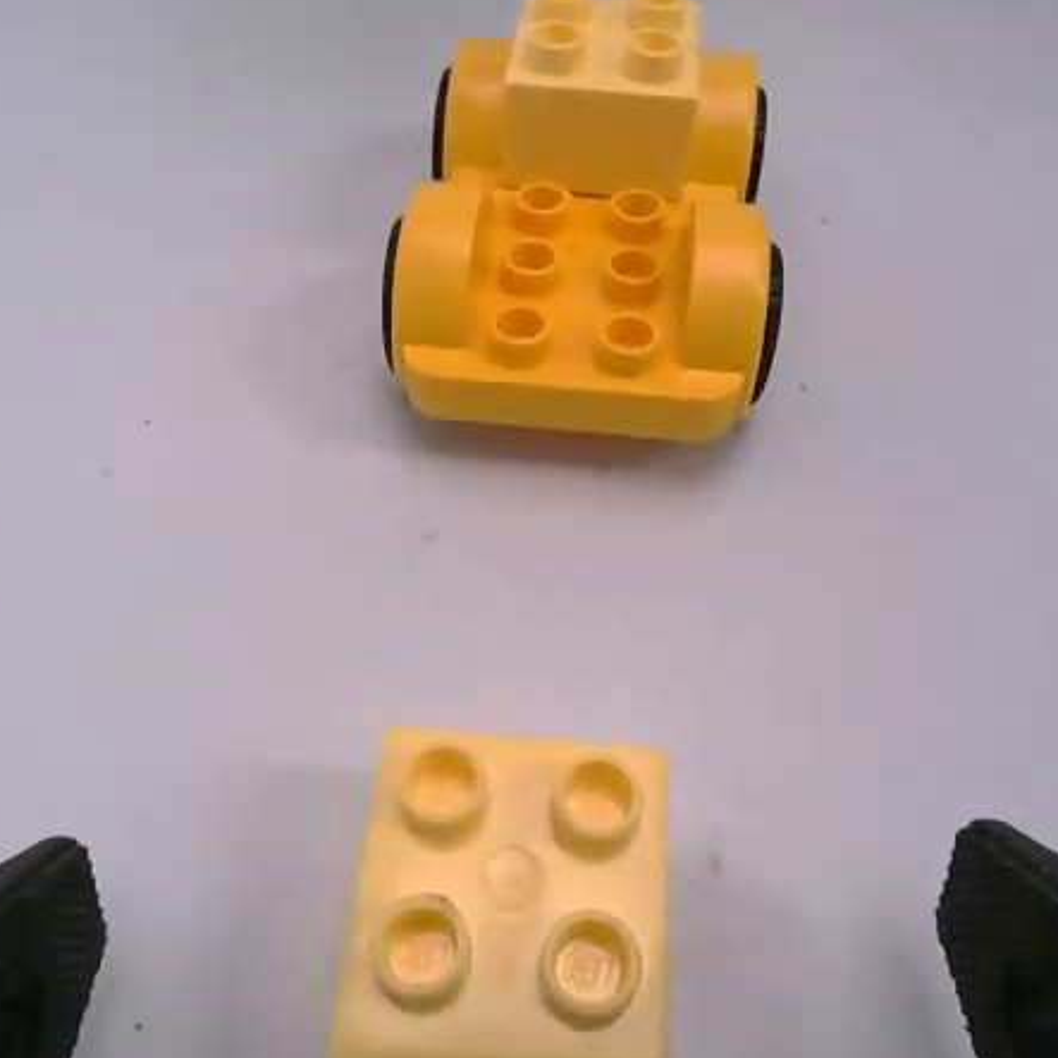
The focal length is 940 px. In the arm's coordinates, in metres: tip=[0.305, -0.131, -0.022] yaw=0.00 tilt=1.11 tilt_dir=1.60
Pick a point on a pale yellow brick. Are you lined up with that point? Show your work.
Pale yellow brick: pixel (598, 113)
Spot straight below the gripper: (522, 882)
Offset right in the image ≈ 0.014 m
Offset up in the image ≈ 0.117 m
Image right, in the arm's axes = (cos(yaw), sin(yaw)) = (cos(0.00), sin(0.00)) = (1.000, 0.000)
Image up, in the arm's axes = (-sin(yaw), cos(yaw)) = (0.000, 1.000)
Move = offset right × image right + offset up × image up = 0.014 × (1.000, 0.000) + 0.117 × (0.000, 1.000) = (0.014, 0.117) m
Target = tip + move = (0.305, -0.131) + (0.014, 0.117) = (0.319, -0.014) m
Distance to move = √(0.014² + 0.117²) = 0.118 m
Lined up (within 0.02 m)? 0.118 ≥ 0.02, so no
